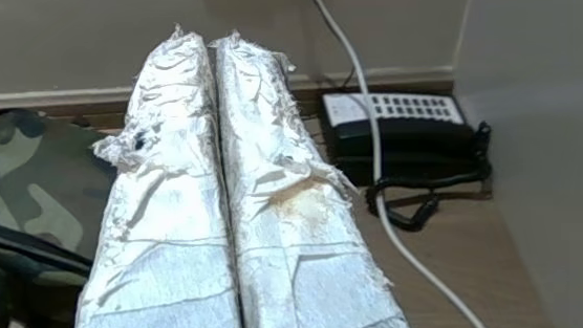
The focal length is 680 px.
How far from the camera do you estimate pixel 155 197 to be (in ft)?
0.273

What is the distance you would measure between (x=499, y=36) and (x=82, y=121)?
2.036ft

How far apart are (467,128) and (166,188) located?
97.0 cm

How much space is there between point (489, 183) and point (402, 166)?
4.81 inches

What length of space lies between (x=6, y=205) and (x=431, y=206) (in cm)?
56.8

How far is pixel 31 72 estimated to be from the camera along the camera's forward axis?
991 millimetres

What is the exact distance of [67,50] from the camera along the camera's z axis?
0.973m

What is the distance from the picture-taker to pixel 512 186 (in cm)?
95.8

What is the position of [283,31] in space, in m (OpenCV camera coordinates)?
(-0.015, -0.197, 1.014)

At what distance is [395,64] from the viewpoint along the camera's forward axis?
1095mm

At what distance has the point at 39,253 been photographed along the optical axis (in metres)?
0.712

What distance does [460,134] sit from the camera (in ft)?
3.309

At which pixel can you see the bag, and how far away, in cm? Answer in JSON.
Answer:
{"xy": [24, 192], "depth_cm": 75.8}

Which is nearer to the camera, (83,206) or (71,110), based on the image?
(83,206)

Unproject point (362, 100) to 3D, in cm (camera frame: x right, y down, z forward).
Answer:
(10.1, -9.9, 106.9)

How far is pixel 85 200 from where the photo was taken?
0.748m
